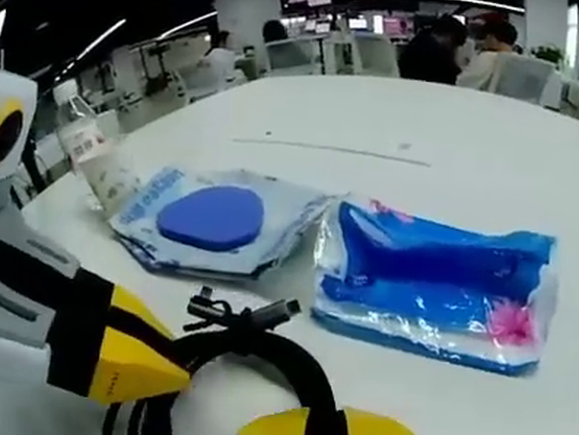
Q1. Estimate how far from the lens the crinkled blue pack seen at (441, 283) is. Reply in plain English.
A1. Along the camera's viewing axis, the crinkled blue pack seen at (441, 283) is 15.3 centimetres out.

Q2. Estimate how far from the lens the surface at (201, 196) is. Reply in plain English.
A2. Along the camera's viewing axis, the surface at (201, 196) is 28.3 centimetres out.

Q3. Estimate how far from the lens the surface at (371, 272) is. Reply in plain English.
A3. Along the camera's viewing axis, the surface at (371, 272) is 17.0 centimetres out.

Q4. Estimate how far from the lens the surface at (531, 94) is. Reply in plain English.
A4. Along the camera's viewing axis, the surface at (531, 94) is 135.1 centimetres out.

Q5. Estimate how far from the lens the surface at (180, 113) is. Reply in plain English.
A5. Along the camera's viewing axis, the surface at (180, 113) is 79.5 centimetres out.

Q6. Estimate how far from the lens the surface at (231, 263) is. Reply in plain English.
A6. Along the camera's viewing axis, the surface at (231, 263) is 19.6 centimetres out.

Q7. Depth reading at the surface at (560, 342)? Reply in plain English.
A7. The surface at (560, 342) is at a depth of 11.3 centimetres.

